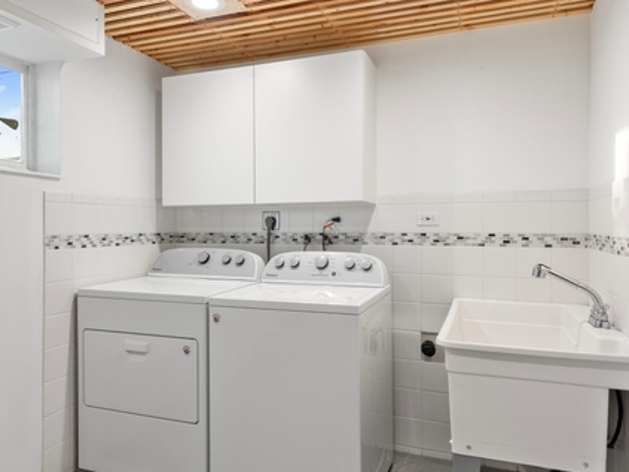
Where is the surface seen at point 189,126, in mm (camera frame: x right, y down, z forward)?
(-762, -665, 2798)

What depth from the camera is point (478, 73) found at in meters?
2.58

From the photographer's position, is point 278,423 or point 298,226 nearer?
point 278,423

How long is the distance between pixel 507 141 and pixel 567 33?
0.61 m

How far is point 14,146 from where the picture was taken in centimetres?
229

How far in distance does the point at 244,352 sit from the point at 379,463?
88 centimetres

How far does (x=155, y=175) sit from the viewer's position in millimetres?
3055

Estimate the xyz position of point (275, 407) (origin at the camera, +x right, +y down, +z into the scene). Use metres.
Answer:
(-0.17, 0.74, 2.04)

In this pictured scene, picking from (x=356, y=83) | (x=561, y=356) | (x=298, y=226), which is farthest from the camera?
(x=298, y=226)

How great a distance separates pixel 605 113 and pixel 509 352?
1.21 meters

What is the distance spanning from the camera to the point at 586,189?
2421 millimetres

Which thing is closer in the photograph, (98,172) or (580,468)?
(580,468)

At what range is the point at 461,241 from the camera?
262 centimetres

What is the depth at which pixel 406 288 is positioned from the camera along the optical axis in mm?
2721

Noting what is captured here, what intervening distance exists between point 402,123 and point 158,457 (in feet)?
7.15

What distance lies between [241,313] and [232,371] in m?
0.26

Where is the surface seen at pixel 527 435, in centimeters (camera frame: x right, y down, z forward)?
(72, 68, 165)

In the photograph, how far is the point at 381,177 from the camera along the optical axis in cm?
278

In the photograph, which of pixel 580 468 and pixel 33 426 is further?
pixel 33 426

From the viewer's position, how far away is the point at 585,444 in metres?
1.60

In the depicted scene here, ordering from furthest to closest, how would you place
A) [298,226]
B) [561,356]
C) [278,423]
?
[298,226] → [278,423] → [561,356]

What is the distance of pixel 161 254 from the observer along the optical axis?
9.69ft

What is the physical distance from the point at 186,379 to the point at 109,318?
53cm
